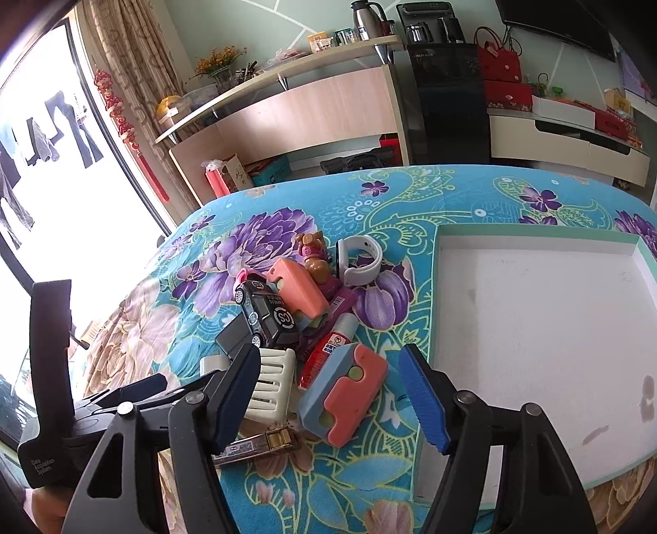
sensor-to-shallow white tray at x=534, y=242 distance: 190 mm.
deeper object, the surface at x=141, y=237 vs the white watch at x=357, y=259: The surface at x=141, y=237.
range the surface at x=407, y=404 to the shallow white tray at x=534, y=242: 202 mm.
camera-to-surface at x=373, y=85 distance: 992 mm.
shallower of the surface at x=407, y=404 and the surface at x=256, y=263: The surface at x=407, y=404.
the surface at x=237, y=264 camera depth: 329 mm.
